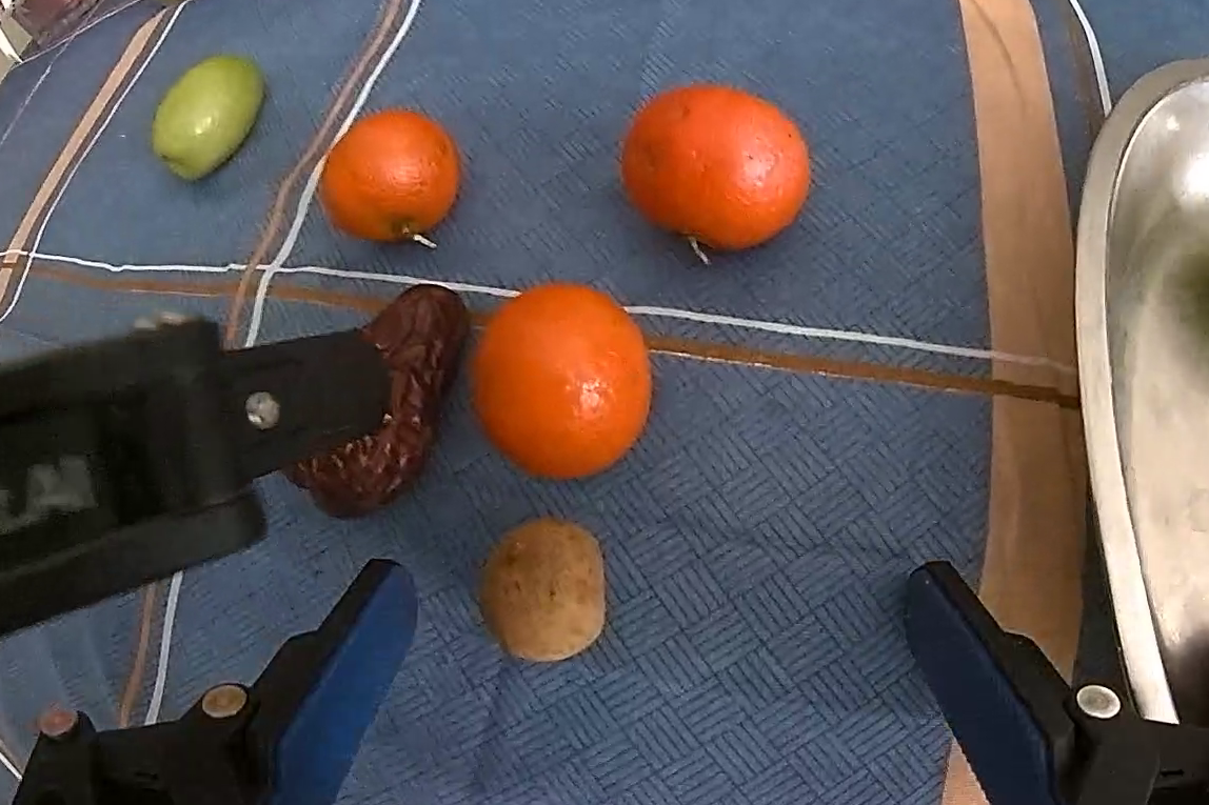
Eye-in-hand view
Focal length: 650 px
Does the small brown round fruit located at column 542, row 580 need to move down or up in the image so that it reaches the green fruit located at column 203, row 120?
Up
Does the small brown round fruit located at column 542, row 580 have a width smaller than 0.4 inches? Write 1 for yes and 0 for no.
0
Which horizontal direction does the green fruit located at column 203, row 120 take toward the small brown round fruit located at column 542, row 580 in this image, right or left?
Right
